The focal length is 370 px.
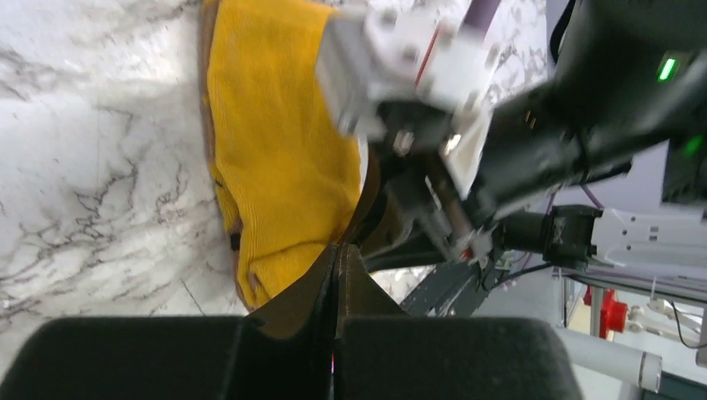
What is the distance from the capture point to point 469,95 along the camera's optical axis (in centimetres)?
12.2

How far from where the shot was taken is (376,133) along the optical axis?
0.125m

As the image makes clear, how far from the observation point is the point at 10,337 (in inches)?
6.55

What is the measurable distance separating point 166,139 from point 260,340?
0.653 feet

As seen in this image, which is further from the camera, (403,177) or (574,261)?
(574,261)

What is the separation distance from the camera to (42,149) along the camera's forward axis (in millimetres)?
168

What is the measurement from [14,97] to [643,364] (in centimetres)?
97.0

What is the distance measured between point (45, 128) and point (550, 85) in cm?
23.8

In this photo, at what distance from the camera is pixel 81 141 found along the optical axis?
0.586ft

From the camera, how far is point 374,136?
0.126 meters

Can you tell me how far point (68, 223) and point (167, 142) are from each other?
0.062m

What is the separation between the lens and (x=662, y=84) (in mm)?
120

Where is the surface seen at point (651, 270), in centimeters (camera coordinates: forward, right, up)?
(74.7, 61.2, -14.5)

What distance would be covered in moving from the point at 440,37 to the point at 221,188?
15.8 centimetres

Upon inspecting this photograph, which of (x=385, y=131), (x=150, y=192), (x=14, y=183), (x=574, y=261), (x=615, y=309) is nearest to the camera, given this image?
(x=385, y=131)

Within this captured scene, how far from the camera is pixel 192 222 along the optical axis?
0.223m

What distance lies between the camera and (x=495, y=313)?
1.975 feet

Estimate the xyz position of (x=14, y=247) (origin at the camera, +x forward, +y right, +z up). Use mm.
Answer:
(165, -151, -21)

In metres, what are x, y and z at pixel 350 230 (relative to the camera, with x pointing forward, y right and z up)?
(0.233, -0.002, -0.019)

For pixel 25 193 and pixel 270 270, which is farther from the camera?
pixel 270 270

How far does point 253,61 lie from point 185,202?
9.5cm

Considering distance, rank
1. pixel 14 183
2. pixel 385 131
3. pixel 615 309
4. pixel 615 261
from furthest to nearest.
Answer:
pixel 615 309 > pixel 615 261 > pixel 14 183 > pixel 385 131

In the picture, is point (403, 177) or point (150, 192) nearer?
point (403, 177)
